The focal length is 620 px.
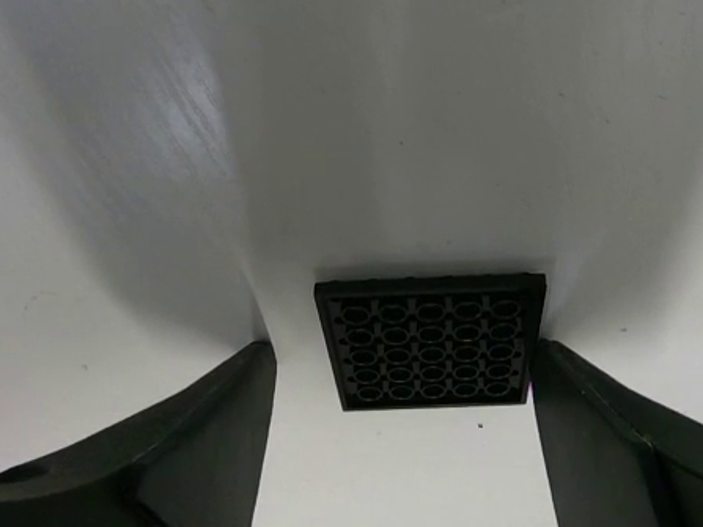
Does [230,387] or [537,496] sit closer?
[230,387]

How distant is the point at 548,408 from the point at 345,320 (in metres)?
0.05

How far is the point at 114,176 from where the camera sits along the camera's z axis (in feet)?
0.37

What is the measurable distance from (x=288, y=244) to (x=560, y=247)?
5.4 centimetres

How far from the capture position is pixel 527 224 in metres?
0.12

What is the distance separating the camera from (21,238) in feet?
0.41

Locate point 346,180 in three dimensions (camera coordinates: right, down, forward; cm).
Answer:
(-0.1, -1.5, 11.1)

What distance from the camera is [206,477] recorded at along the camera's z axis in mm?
100

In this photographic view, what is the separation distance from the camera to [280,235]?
0.400ft

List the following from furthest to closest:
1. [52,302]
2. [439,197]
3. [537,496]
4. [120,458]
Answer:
[537,496] > [52,302] > [439,197] > [120,458]

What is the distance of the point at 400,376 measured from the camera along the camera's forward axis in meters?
0.15

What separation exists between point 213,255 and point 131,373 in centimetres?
5.2

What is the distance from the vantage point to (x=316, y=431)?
7.05 inches

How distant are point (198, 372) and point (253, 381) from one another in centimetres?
3.5

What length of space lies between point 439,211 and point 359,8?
41 mm

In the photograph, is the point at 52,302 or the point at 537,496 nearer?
the point at 52,302

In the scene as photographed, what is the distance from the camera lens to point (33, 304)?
5.55 inches

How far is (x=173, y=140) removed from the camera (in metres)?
0.11

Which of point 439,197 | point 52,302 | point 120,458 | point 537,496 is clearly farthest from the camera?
point 537,496

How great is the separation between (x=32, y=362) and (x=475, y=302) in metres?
0.11

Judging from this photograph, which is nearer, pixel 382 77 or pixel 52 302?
pixel 382 77

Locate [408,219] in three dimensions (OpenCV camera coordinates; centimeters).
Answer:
(1.1, -0.8, 11.7)

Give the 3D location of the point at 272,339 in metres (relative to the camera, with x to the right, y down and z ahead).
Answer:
(-0.018, 0.018, 0.147)
